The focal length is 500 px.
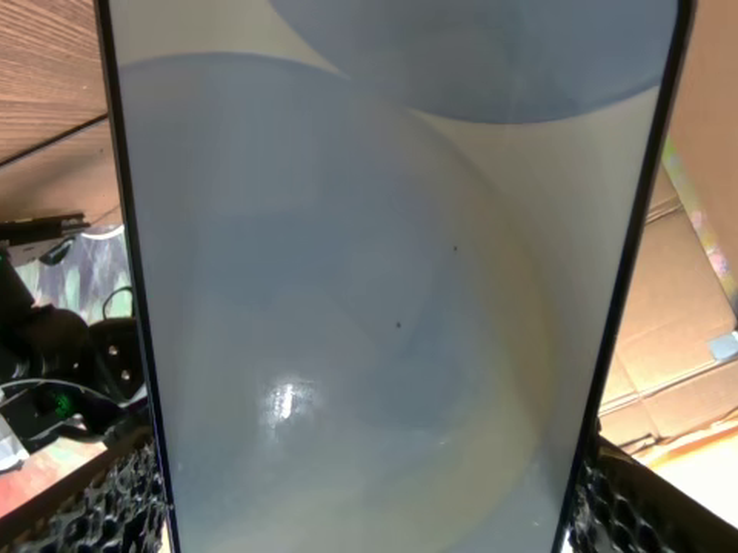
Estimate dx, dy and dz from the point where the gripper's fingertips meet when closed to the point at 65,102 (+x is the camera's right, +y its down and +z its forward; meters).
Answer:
(-0.222, -0.161, 0.269)

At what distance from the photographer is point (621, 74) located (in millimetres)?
61

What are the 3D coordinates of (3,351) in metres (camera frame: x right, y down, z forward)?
(-0.331, 0.068, 0.454)

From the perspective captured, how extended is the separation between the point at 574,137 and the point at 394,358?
0.04 m

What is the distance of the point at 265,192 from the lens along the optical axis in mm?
71

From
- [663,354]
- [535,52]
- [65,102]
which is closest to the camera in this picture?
[535,52]

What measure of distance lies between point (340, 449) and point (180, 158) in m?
0.05

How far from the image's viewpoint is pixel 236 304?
3.02 inches

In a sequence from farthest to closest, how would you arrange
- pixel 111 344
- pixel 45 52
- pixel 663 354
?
1. pixel 663 354
2. pixel 111 344
3. pixel 45 52

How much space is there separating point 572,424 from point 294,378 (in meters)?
0.05

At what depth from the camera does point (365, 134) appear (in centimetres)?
6.8

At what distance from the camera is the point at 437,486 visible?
0.284ft

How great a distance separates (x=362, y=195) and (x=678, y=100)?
2.659 ft

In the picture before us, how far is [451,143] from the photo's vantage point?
67 mm

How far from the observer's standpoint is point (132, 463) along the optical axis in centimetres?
7.9

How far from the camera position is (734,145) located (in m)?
0.63

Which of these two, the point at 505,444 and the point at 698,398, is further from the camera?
the point at 698,398

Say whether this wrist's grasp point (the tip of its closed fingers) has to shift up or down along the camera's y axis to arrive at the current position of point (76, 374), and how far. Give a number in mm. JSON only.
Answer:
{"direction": "down", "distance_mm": 57}

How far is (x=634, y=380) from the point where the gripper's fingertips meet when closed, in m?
1.00

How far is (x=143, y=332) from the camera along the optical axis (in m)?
0.08

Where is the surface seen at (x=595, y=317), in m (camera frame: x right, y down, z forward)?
(0.034, 0.006, 0.074)

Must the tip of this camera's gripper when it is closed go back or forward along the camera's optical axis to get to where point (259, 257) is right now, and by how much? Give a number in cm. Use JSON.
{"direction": "back", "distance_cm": 2.1}

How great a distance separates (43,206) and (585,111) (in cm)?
59.0

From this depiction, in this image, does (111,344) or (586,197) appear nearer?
(586,197)

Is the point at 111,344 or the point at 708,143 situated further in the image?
the point at 708,143

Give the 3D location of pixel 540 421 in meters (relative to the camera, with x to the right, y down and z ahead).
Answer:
(0.028, 0.024, 0.080)

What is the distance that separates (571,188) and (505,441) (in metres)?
0.04
